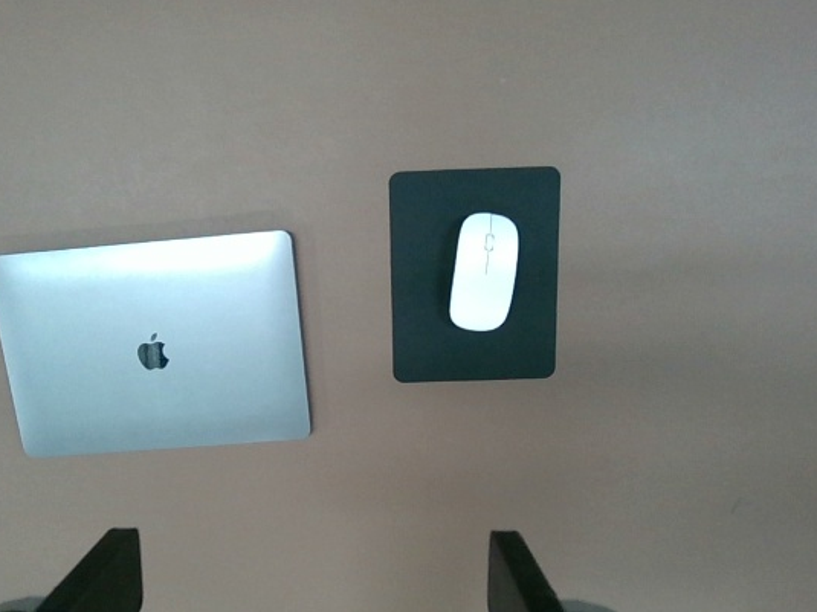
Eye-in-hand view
> from the fingertips, is the white mouse at 484,278 under 200 millimetres away
Options: Yes | No
No
